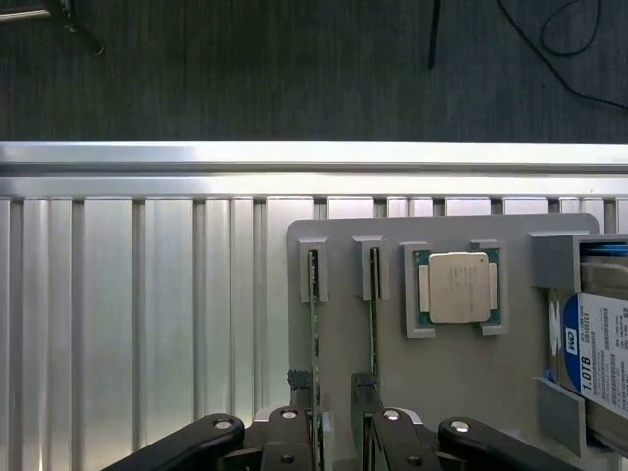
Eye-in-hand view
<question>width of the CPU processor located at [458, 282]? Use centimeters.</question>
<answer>3.7 centimeters.</answer>
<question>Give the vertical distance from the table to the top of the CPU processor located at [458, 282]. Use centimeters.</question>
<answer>2.2 centimeters.</answer>
